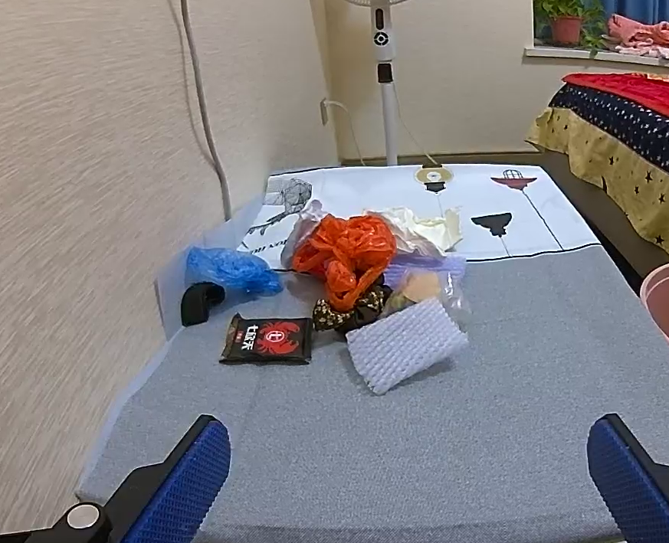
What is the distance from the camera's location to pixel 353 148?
1822mm

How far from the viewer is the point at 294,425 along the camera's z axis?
13.61 inches

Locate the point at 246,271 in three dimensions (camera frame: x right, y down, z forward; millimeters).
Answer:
(-96, 0, 510)

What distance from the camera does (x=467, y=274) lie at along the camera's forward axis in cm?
50.6

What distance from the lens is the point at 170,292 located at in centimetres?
46.6

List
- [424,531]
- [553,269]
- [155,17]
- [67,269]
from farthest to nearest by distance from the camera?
[553,269] > [155,17] > [67,269] > [424,531]

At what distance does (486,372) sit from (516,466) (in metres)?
0.10

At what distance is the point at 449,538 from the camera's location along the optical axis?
236mm

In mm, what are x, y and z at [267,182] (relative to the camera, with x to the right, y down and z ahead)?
(-124, -160, 840)

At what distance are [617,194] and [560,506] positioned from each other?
0.85 meters

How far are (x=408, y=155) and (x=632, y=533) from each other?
182.2cm

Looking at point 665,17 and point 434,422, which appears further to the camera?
point 665,17

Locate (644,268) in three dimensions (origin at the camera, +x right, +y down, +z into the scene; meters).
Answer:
(0.594, -0.010, 0.772)

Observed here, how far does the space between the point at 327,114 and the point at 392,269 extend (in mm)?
1177

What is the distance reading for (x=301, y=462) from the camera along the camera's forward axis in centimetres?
31.0

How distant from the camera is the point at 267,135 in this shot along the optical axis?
0.86 metres

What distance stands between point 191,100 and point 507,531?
1.753 feet

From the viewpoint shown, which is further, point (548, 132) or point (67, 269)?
point (548, 132)

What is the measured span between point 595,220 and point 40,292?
1.12 metres

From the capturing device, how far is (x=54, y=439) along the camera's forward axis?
26.4 cm

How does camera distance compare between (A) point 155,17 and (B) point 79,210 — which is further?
(A) point 155,17

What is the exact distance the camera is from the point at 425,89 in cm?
168.1

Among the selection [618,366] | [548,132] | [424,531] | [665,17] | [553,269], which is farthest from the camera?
[665,17]
